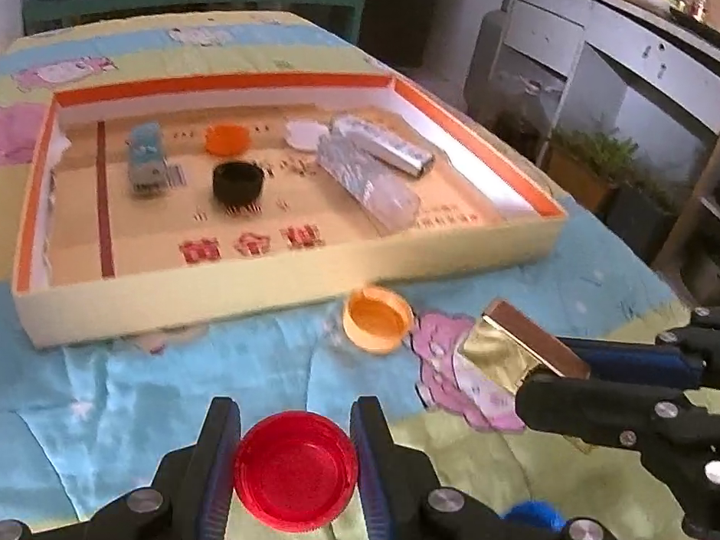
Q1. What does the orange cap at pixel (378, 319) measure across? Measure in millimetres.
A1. 32 mm

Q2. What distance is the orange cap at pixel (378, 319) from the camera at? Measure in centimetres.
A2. 21.3 cm

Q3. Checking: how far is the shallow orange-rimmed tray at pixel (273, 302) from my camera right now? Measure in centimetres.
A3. 20.9 cm

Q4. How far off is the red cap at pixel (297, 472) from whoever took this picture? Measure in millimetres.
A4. 107 mm

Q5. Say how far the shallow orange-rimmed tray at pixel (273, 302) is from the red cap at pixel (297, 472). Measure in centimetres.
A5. 10.9 cm

